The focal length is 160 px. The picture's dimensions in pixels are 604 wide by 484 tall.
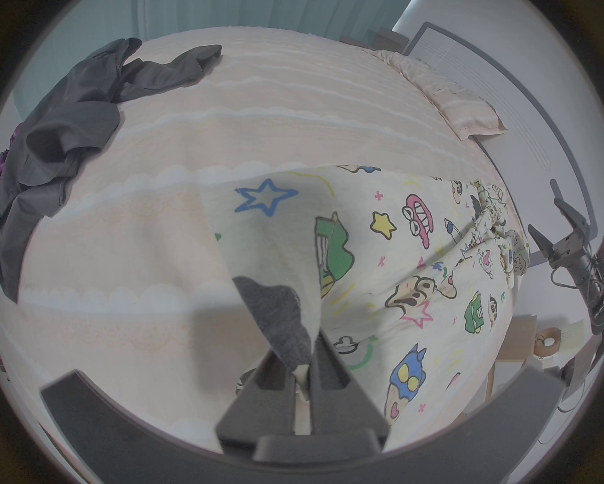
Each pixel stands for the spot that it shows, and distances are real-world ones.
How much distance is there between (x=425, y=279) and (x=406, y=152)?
0.162 meters

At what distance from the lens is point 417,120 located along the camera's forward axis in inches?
9.43

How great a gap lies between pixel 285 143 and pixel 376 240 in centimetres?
10.2

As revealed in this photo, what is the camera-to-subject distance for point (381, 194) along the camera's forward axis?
0.394ft

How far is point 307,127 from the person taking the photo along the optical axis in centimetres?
13.3

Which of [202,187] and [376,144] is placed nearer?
[202,187]

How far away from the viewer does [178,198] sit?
3.38 inches

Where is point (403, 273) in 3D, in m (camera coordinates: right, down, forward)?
(0.076, 0.023, 0.108)

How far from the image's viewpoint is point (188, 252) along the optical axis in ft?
0.261

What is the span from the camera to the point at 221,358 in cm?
6.8

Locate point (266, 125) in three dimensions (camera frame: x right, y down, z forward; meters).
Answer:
(-0.031, -0.102, 0.122)

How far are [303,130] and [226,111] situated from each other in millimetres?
75

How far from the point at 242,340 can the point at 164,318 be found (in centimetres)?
4.4

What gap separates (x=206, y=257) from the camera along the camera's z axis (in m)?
0.081

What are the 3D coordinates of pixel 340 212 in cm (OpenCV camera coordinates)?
(2.5, -1.9, 10.5)

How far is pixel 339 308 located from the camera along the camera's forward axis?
3.53 inches

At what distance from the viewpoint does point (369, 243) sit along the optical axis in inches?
4.11

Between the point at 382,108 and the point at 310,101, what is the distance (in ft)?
0.468

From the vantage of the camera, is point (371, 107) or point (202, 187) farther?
point (371, 107)

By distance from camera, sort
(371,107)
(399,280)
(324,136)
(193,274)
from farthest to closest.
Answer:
(371,107)
(324,136)
(399,280)
(193,274)

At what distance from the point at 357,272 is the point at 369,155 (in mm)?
118

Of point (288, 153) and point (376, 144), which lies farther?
point (376, 144)

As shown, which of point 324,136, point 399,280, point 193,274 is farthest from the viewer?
point 324,136
